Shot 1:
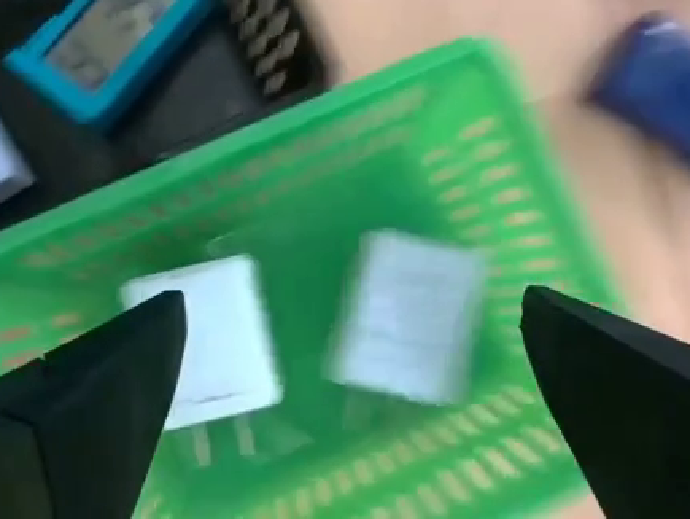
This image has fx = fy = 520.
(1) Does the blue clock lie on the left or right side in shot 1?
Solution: Left
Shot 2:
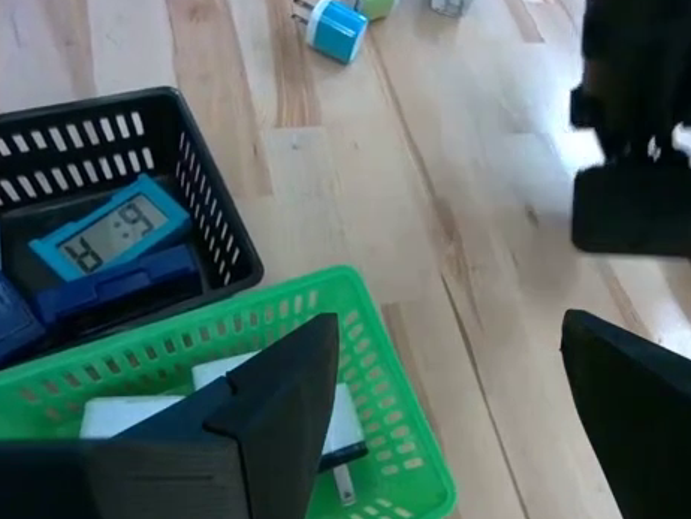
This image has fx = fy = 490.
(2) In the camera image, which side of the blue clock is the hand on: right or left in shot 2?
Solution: Right
